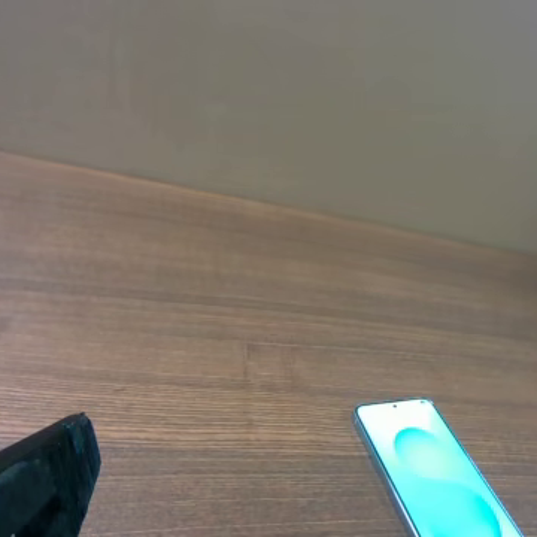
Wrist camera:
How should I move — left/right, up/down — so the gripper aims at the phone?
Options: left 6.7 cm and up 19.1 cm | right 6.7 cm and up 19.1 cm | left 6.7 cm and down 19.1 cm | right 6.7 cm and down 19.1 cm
right 6.7 cm and down 19.1 cm
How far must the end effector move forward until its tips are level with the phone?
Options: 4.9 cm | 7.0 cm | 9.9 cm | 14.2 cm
14.2 cm
